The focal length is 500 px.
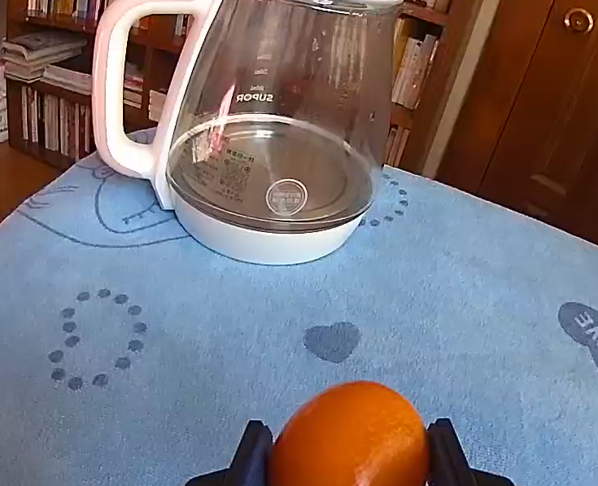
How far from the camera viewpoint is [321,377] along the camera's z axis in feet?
0.843

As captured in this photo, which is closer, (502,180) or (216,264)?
(216,264)

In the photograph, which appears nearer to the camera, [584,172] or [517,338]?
[517,338]

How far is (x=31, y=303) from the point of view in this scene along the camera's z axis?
250 millimetres

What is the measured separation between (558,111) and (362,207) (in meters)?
1.083

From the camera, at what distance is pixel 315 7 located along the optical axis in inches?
9.93

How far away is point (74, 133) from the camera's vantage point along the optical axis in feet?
5.604

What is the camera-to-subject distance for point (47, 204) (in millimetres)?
319

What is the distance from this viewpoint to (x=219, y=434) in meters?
0.220

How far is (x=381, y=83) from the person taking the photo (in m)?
0.311

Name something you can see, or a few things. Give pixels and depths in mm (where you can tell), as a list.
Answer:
- glass kettle (273,94)
- blue tablecloth (192,355): 252 mm

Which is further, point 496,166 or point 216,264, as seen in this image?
point 496,166

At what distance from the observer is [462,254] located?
378 millimetres

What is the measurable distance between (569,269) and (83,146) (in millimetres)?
1722

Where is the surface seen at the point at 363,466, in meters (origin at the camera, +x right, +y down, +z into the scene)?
(0.013, 0.047, 0.097)

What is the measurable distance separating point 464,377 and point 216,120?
21.3 cm

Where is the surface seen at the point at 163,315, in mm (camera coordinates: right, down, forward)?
(-75, 39, 269)

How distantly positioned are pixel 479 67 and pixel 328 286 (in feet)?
3.655
